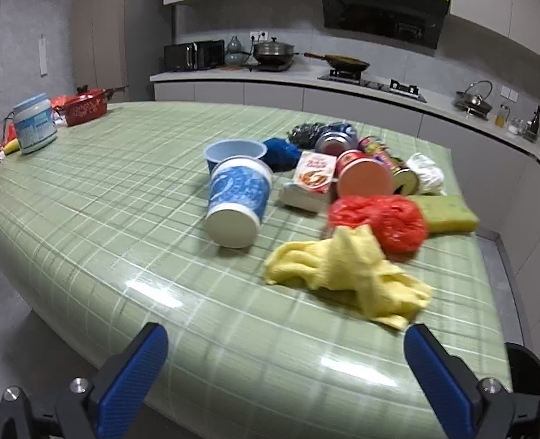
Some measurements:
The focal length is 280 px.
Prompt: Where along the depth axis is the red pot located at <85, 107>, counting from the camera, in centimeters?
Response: Estimated at 73 centimeters.

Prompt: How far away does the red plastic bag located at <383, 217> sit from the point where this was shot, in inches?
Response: Approximately 10 inches.

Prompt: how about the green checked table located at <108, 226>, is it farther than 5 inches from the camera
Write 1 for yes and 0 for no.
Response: 1

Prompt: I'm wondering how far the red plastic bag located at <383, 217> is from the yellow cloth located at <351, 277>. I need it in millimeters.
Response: approx 87 millimeters

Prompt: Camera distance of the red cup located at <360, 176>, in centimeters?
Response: Roughly 32 centimeters.

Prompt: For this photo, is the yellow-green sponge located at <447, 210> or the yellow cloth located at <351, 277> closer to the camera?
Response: I'd say the yellow cloth.

